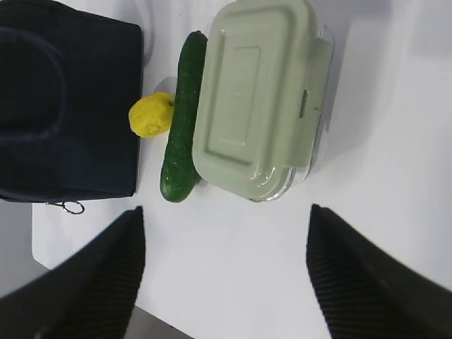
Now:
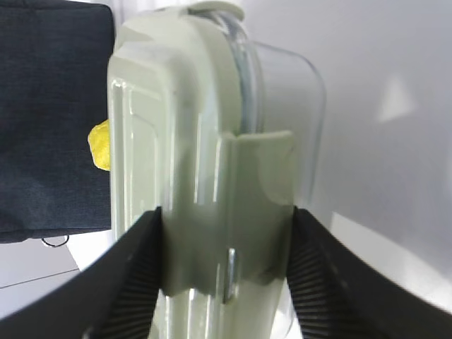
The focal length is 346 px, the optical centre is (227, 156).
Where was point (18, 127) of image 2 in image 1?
[75, 101]
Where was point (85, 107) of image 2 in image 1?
[121, 94]
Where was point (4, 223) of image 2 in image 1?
[48, 181]
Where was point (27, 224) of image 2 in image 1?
[66, 183]
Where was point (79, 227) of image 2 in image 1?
[104, 190]
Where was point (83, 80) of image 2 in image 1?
[121, 74]
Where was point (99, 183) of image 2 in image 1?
[124, 154]
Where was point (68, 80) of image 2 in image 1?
[111, 72]
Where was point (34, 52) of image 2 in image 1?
[91, 50]
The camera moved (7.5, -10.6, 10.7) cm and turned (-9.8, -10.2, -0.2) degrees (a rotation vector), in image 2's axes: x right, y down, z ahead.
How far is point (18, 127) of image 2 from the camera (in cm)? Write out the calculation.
In image 1: (75, 101)
Lens distortion: small
With the camera's turn undone = (75, 101) rotated by (9.8, 10.2, 0.2) degrees = (140, 43)
Parallax in x = 140 − 18 = 122 px
Pixels from centre = 140 − 227 = -87 px
Depth = (focal length × move right − pixels from centre × move ahead) ÷ parallax = (346 × 7.5 − (-87) × 10.7) ÷ 122 = (2595 − (-930.9)) ÷ 122 = 3525.9 ÷ 122 = 28.9 cm
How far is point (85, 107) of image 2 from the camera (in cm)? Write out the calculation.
In image 1: (121, 94)
Lens distortion: small
With the camera's turn undone = (121, 94) rotated by (9.8, 10.2, 0.2) degrees = (183, 34)
Parallax in x = 183 − 85 = 98 px
Pixels from centre = 183 − 227 = -44 px
Depth = (focal length × move right − pixels from centre × move ahead) ÷ parallax = (346 × 7.5 − (-44) × 10.7) ÷ 98 = (2595 − (-470.8)) ÷ 98 = 3065.8 ÷ 98 = 31.3 cm
